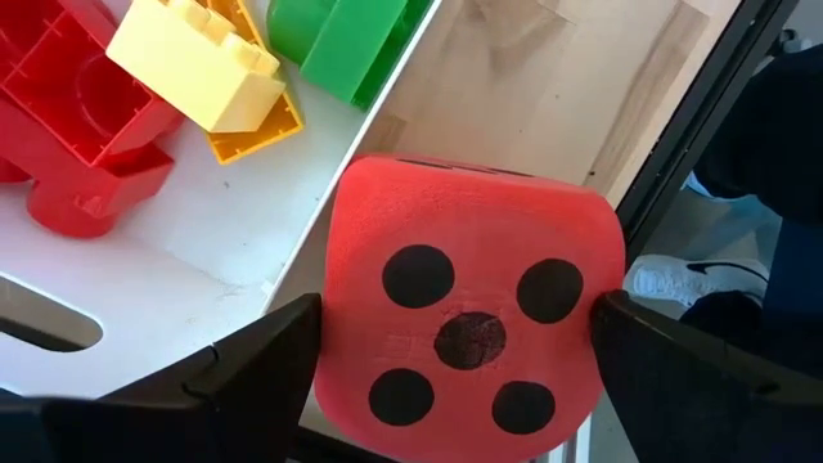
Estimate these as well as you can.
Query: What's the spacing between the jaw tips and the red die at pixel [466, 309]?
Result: About 9 millimetres.
